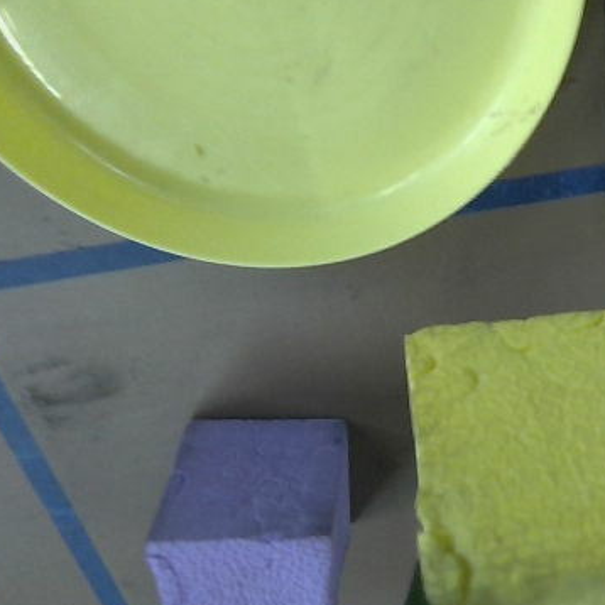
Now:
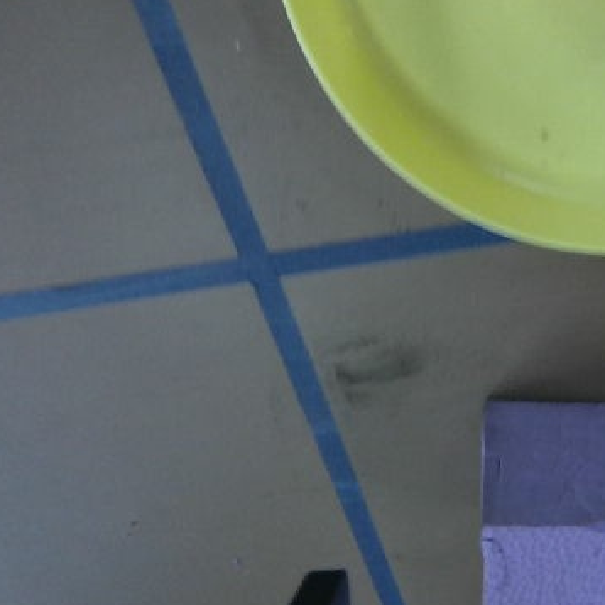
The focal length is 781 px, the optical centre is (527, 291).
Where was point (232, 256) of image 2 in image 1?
out of view
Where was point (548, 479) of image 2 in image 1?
[229, 493]
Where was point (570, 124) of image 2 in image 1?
[222, 141]
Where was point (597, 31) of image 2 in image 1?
[234, 51]
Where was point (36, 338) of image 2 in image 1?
out of view
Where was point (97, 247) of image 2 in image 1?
out of view
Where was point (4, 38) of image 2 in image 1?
out of view
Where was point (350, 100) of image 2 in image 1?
out of view
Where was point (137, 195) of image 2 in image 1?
out of view
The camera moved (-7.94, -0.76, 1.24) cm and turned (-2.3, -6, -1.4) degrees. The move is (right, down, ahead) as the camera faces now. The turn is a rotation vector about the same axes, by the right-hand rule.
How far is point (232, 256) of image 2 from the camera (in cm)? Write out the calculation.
Same point in image 1: out of view, so can't triangulate
Depth ≈ 25.9 cm
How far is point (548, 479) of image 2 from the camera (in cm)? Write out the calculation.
Same point in image 1: (229, 493)
Lens distortion: small
Without the rotation = (229, 493) rotated by (2.3, 6, 1.4) degrees = (317, 448)
Disparity in x = 317 - 548 = -231 px
Pixels from centre = 317 - 527 = -210 px
Depth = (focal length × move right - pixels from centre × move ahead) / disparity = (781 × (-7.94) - (-210) × 1.24) / (-231) = (-6201.14 - (-260.4)) / (-231) = -5940.74 / (-231) = 25.7 cm
